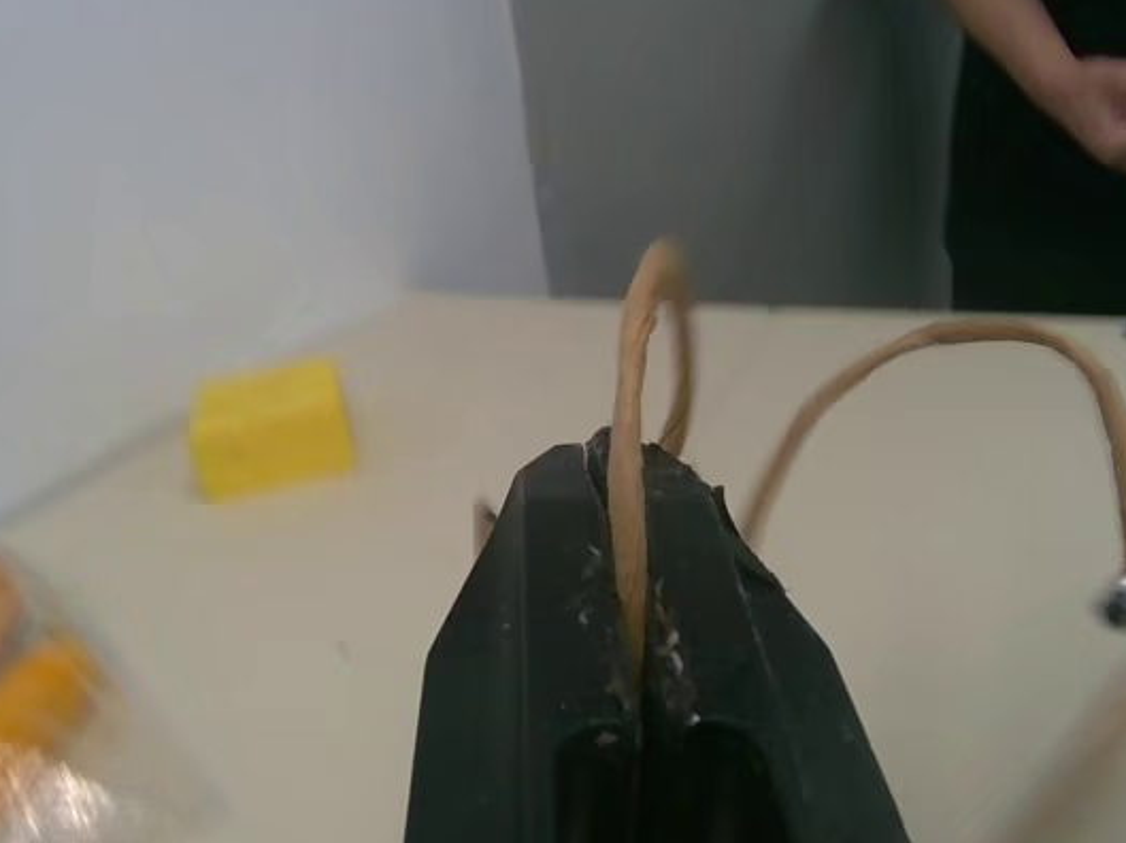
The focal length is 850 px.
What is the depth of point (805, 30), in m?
0.913
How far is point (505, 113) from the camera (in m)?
0.988
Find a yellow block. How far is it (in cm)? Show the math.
Pixel: (271, 428)
Endpoints: (190, 446), (346, 413)
Size in pixels = √((346 - 190)² + (446 - 413)²) = 159 px
Physical size ≈ 9.9 cm
Depth = focal length · physical size / size in pixels = 850 · 9.9 / 159 = 52.9 cm
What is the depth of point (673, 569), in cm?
6.8
